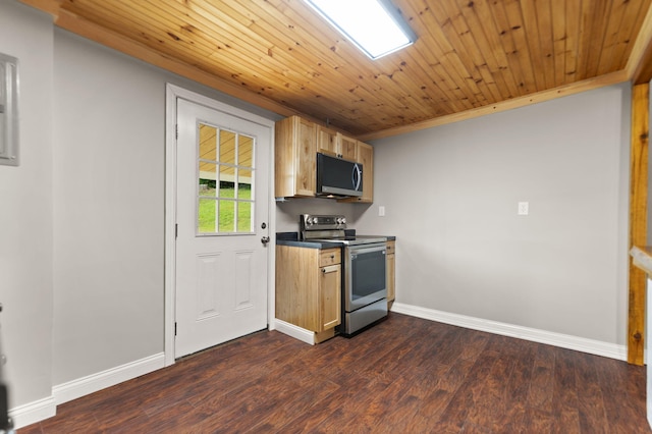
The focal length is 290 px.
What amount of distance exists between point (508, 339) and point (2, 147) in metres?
3.92

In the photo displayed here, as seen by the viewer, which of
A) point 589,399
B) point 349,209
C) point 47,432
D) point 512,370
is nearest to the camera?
point 47,432

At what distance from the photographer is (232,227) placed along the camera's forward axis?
2693 millimetres

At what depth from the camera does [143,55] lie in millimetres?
2066

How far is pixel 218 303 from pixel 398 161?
2607 mm

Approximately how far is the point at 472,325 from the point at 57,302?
345 centimetres

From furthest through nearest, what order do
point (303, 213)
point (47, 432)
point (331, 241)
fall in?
point (303, 213) > point (331, 241) > point (47, 432)

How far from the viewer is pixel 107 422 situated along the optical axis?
5.27ft

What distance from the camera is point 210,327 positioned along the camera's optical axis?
250cm

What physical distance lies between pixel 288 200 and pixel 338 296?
44.8 inches

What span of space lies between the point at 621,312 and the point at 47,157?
165 inches

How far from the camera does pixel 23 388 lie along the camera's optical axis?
1.56 meters

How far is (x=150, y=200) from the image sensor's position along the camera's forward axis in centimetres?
215

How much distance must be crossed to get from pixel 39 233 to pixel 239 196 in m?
1.40

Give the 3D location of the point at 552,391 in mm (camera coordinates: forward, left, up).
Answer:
(1911, -1481, -1142)

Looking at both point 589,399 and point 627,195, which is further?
point 627,195

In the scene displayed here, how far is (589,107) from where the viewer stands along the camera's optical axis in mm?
2510

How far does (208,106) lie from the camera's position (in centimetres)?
248

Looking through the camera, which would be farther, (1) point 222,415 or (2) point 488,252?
(2) point 488,252

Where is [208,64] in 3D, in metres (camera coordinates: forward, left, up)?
(2.26, 0.91, 1.18)

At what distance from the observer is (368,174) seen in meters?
3.77

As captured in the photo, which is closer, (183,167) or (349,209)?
(183,167)

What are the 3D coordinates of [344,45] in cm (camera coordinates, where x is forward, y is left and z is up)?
(199, -13, 117)
